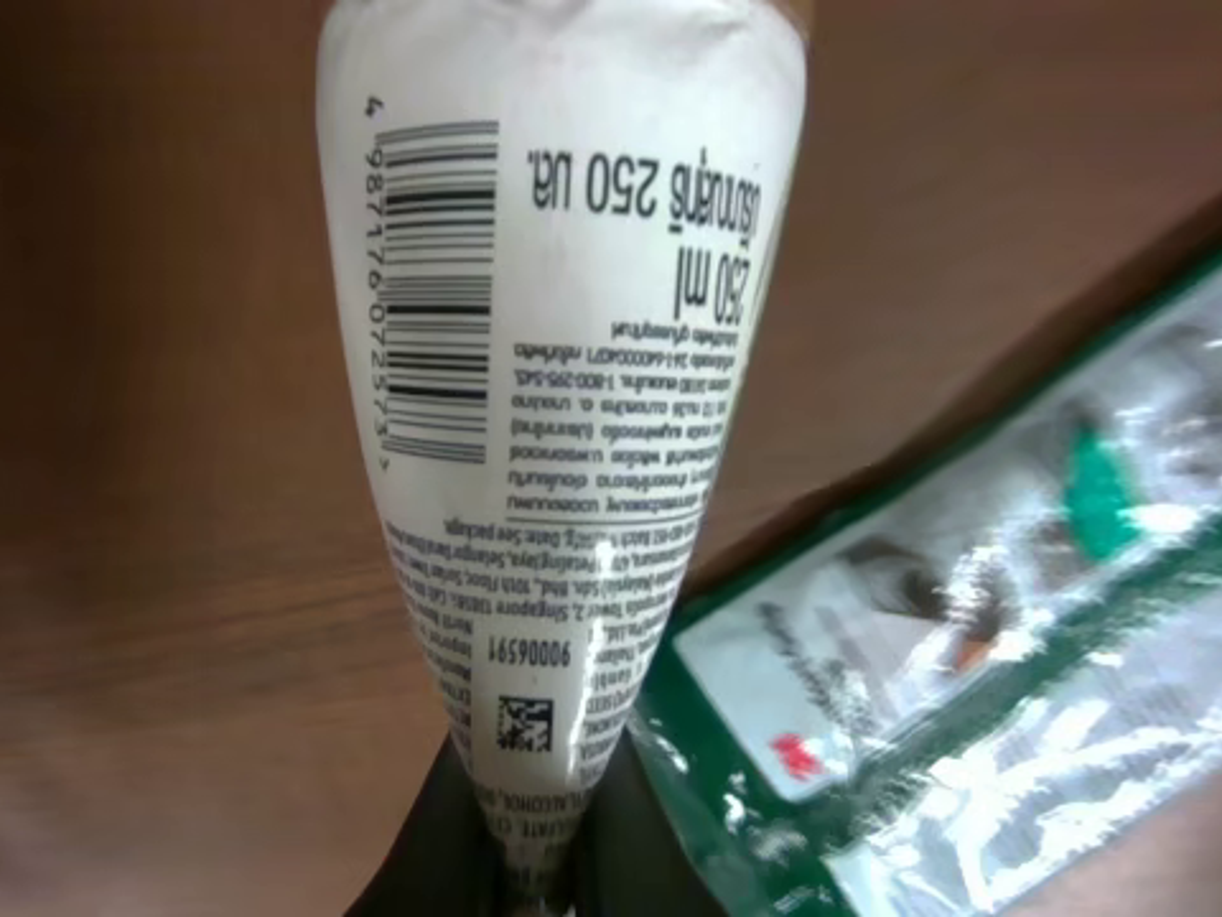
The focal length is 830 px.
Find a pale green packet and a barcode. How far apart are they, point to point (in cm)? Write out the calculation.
Pale green packet: at (1057, 622), depth ≈ 23.8 cm
Barcode: at (439, 156), depth ≈ 6.5 cm
Offset across the image ≈ 17.2 cm
Depth offset = 23.8 − 6.5 = 17.3 cm
Distance = √(offset across the image² + depth offset²) = √(17.2² + 17.3²) = 24.4 cm
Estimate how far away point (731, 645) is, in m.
0.235
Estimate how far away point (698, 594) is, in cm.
24.5
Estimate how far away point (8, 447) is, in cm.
22.6
